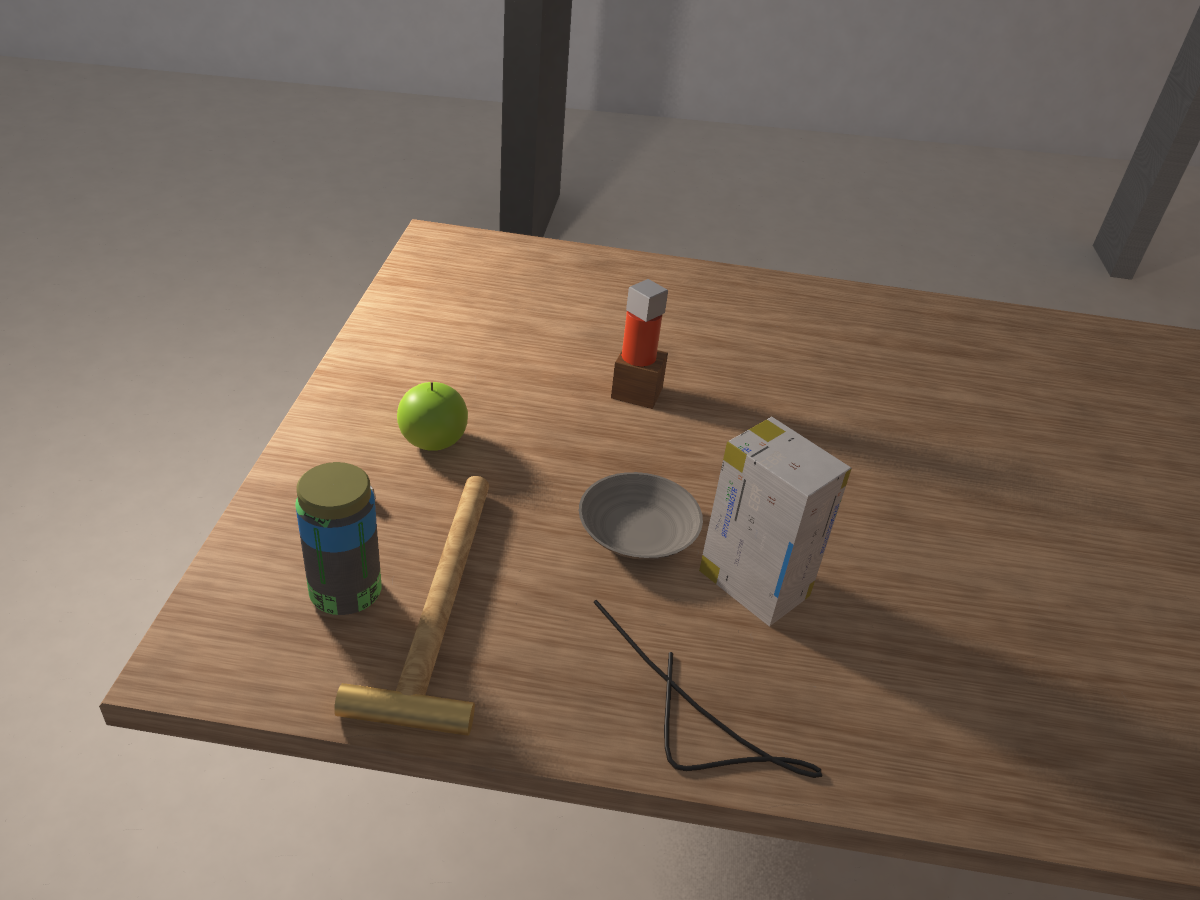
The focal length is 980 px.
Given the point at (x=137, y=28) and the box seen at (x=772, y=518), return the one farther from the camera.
The point at (x=137, y=28)
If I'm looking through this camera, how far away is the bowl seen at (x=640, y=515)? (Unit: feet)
About 3.3 feet
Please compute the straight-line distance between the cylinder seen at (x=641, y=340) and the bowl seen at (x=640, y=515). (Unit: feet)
About 0.7 feet
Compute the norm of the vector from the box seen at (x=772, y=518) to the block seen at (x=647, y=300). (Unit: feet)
About 1.1 feet
